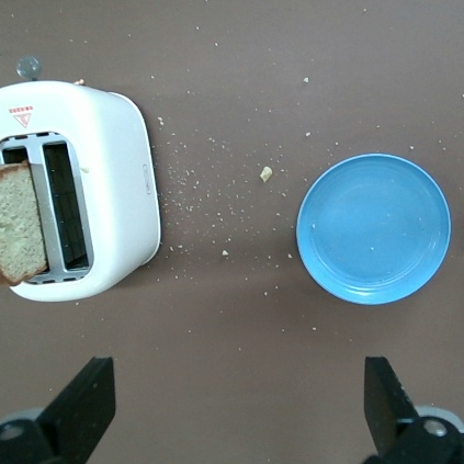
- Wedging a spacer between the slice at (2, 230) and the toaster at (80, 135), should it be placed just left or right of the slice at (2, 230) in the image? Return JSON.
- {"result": "right"}
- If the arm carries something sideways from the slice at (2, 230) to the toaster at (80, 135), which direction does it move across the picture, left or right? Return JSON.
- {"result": "right"}
